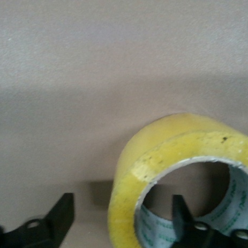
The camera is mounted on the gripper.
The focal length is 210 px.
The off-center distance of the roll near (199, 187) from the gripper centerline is 0.060 m to the right.
